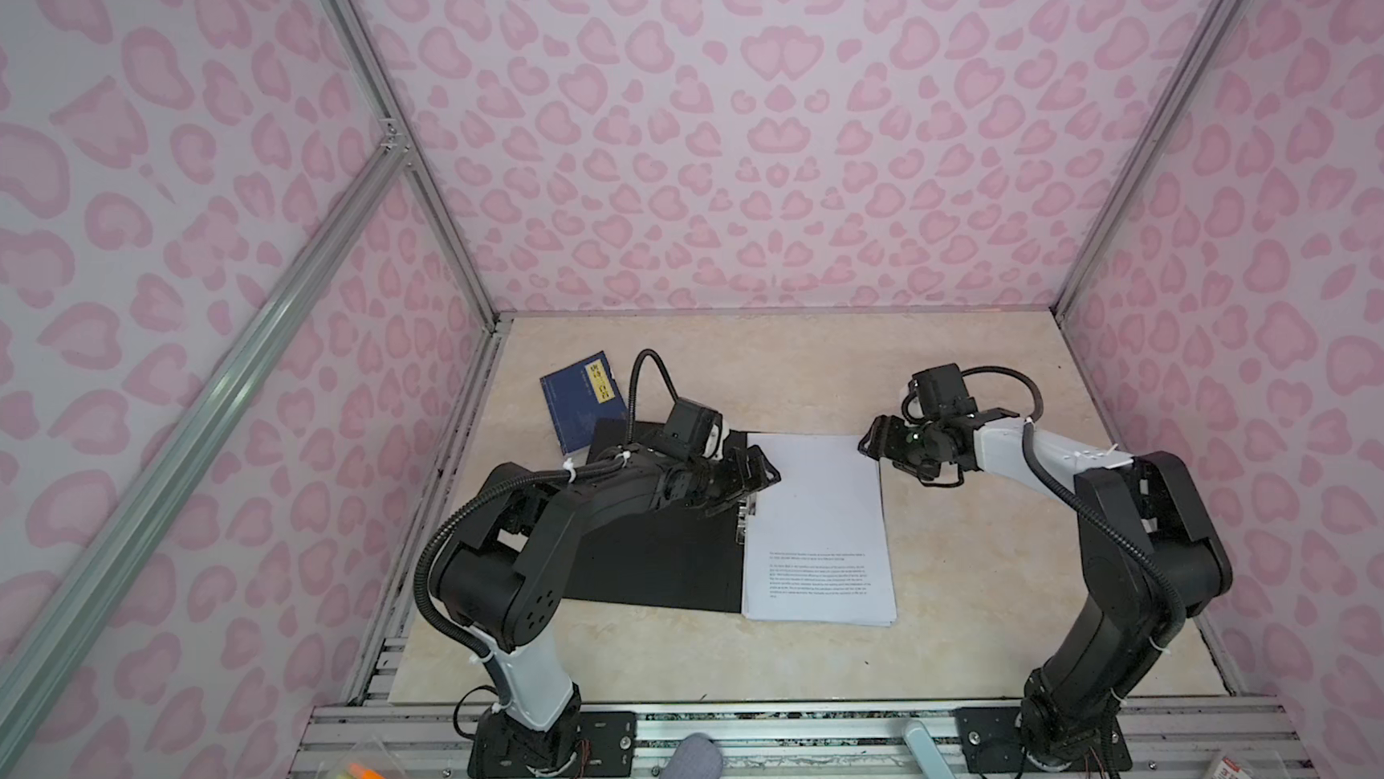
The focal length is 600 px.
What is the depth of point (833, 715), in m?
0.783
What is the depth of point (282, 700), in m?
0.728
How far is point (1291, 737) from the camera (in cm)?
76.2
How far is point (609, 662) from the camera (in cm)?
81.8
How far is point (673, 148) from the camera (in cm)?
99.7
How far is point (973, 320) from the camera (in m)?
1.223
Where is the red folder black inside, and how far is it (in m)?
(700, 563), 0.892 m
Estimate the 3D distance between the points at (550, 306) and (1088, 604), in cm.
106.4
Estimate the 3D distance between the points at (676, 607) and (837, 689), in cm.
24.4
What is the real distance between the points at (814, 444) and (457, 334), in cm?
72.1
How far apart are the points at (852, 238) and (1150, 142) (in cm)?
49.0
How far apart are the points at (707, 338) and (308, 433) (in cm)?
65.9
